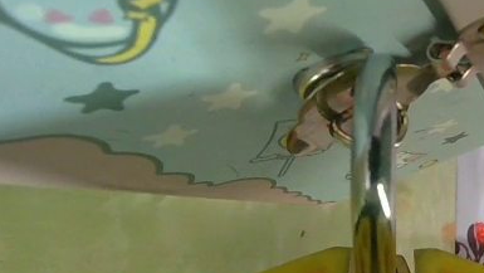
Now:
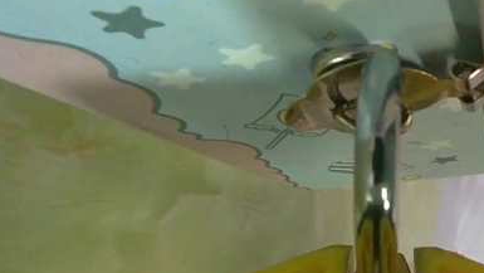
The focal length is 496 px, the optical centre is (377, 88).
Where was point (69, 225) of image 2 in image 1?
[77, 210]
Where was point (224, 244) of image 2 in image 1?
[226, 222]
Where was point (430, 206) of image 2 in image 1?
[448, 181]
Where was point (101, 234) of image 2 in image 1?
[106, 216]
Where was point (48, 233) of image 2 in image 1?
[59, 217]
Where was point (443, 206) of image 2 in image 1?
[464, 180]
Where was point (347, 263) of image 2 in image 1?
on the gripper
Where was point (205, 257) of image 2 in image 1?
[209, 234]
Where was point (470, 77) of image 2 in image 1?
moved
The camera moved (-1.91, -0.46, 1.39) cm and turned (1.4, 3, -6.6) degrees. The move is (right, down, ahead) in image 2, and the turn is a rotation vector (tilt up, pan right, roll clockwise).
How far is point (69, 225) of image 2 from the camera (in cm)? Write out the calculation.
In image 1: (77, 210)
Lens distortion: small
Corrected for the turn = (77, 210) rotated by (-1.4, -3, 6.6) degrees = (25, 189)
Parallax in x = 25 - 69 = -44 px
Pixels from centre = 25 - 377 = -352 px
Depth = (focal length * move right - pixels from centre * move ahead) / parallax = (496 * (-1.91) - (-352) * 1.39) / (-44) = (-947.36 - (-489.28)) / (-44) = -458.08 / (-44) = 10.4 cm
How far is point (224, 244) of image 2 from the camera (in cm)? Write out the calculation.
In image 1: (226, 222)
Lens distortion: small
Corrected for the turn = (226, 222) rotated by (-1.4, -3, 6.6) degrees = (180, 217)
Parallax in x = 180 - 224 = -44 px
Pixels from centre = 180 - 377 = -197 px
Depth = (focal length * move right - pixels from centre * move ahead) / parallax = (496 * (-1.91) - (-197) * 1.39) / (-44) = (-947.36 - (-273.83)) / (-44) = -673.53 / (-44) = 15.3 cm
